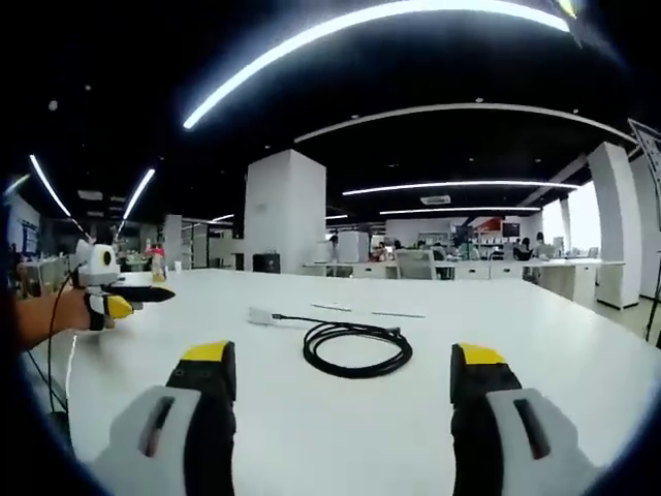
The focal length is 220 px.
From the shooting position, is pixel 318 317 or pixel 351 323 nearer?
pixel 351 323

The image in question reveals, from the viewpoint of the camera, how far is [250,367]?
231 mm

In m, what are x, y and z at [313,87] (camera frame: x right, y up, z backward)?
(-0.342, 1.951, -2.014)

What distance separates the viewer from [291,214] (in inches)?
128.75

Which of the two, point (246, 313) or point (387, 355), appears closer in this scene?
point (387, 355)

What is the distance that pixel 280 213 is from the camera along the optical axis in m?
3.277

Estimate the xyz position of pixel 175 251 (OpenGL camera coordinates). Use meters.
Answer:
(-6.018, 0.031, -6.139)

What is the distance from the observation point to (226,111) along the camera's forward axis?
7.127 ft

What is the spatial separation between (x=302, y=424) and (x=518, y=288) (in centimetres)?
83.5

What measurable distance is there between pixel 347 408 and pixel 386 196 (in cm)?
581.7

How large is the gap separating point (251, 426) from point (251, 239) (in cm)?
372.7

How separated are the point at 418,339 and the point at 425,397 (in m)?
0.157

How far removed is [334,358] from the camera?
0.895ft

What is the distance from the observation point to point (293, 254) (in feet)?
10.781

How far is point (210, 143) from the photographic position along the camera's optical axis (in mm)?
2814

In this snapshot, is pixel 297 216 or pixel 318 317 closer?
pixel 318 317

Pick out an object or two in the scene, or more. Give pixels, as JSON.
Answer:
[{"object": "coiled black cable", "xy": [356, 346]}]

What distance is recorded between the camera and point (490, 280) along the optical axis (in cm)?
86.6
